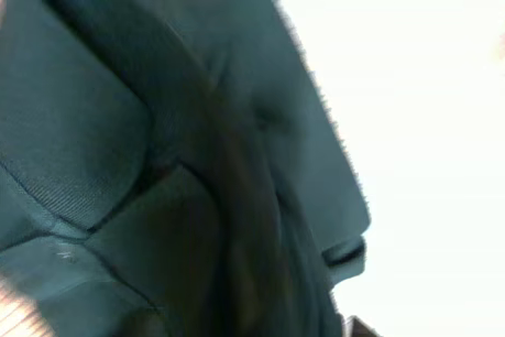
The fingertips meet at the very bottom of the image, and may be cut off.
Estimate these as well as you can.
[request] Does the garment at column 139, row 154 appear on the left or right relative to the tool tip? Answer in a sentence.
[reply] The answer is left.
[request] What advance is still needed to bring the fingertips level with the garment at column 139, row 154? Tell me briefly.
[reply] 9.8 cm or so.
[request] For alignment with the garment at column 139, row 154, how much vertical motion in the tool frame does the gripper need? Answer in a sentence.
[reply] I'd say 1.4 cm up.
